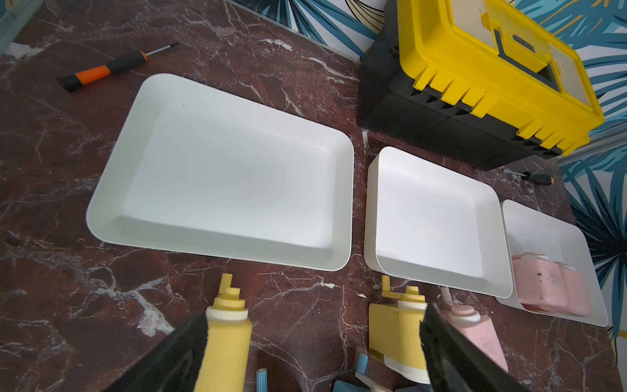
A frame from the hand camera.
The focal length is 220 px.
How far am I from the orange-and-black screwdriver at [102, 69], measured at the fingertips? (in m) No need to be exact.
0.36

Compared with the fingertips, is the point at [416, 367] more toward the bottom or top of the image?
bottom

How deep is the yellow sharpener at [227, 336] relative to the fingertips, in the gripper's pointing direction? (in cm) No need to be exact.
4

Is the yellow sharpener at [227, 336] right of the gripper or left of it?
left

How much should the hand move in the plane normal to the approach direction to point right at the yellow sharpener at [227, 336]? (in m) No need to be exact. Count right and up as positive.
-0.07, -0.08

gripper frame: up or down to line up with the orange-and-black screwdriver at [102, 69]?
up

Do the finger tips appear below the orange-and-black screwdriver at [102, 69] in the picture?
yes

